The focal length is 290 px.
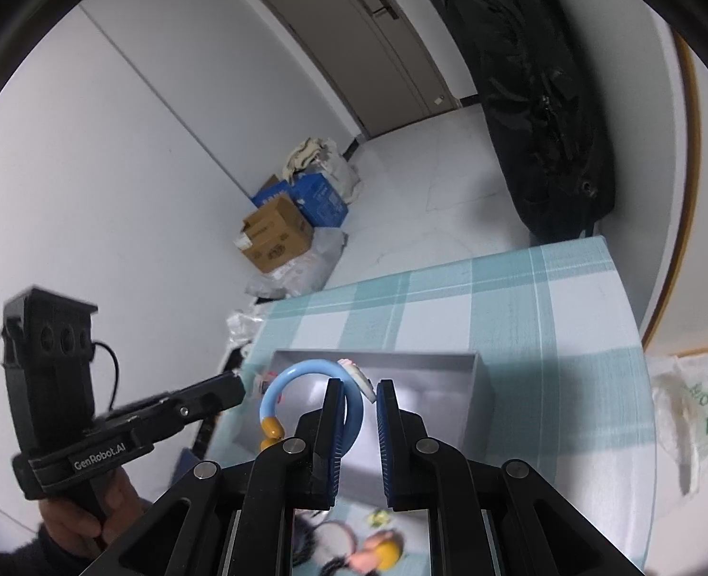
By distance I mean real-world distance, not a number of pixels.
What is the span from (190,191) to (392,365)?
1.239 m

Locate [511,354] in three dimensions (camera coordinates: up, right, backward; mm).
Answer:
(-49, 121, -199)

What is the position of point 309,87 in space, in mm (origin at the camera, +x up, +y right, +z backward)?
(1595, -359, -1921)

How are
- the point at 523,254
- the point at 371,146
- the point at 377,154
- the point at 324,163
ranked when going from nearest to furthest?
the point at 523,254
the point at 324,163
the point at 377,154
the point at 371,146

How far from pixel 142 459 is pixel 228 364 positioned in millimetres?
548

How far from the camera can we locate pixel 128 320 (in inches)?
31.84

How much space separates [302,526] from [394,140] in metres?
2.312

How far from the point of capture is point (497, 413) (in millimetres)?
175

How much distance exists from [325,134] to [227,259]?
1.361 m

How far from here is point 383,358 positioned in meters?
0.198

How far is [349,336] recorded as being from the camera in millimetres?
313

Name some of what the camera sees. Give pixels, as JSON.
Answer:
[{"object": "plain interior door", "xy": [392, 53]}]

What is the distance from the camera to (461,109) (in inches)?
74.12

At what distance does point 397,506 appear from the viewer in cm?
6.0

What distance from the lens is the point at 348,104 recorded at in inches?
84.95

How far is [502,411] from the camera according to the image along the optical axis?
17.4 cm

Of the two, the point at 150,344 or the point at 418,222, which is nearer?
the point at 150,344

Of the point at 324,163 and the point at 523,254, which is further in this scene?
the point at 324,163
